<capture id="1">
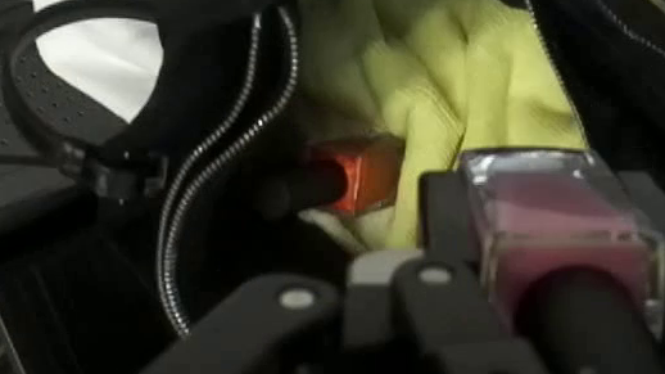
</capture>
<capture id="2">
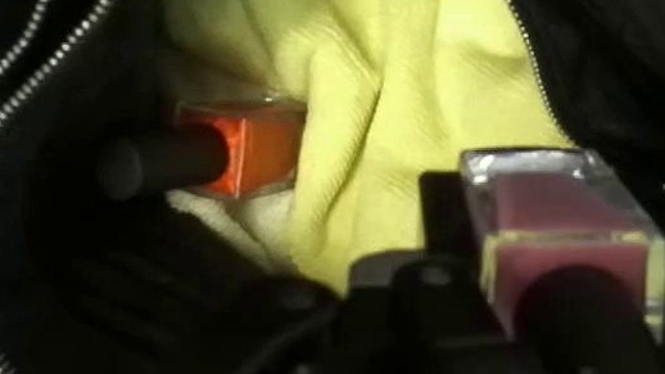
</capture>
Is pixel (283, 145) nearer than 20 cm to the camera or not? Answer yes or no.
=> No
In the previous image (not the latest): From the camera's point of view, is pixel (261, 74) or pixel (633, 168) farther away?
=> Pixel (633, 168)
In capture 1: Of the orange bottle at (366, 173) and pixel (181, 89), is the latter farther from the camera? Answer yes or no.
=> No
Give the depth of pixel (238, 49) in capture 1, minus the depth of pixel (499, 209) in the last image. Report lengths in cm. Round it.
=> 12 cm
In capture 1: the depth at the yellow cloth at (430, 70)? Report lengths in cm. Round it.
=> About 36 cm
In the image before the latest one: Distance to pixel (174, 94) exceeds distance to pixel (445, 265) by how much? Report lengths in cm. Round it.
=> About 15 cm
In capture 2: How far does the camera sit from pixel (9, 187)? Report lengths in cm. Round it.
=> About 22 cm
